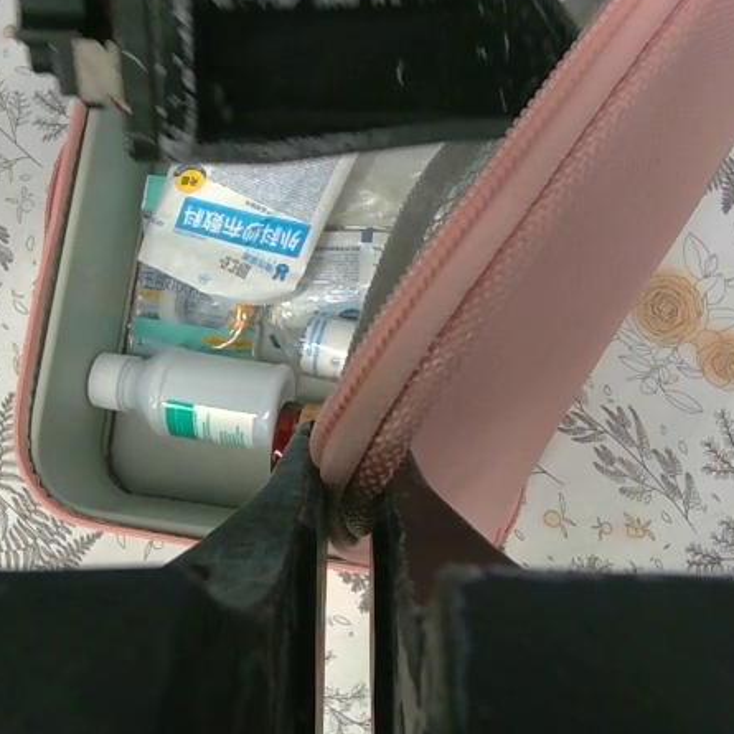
From this photo, how wide is the white bottle seen at (208, 396)? In inches, please. Tell me briefly. -> About 1.6 inches across.
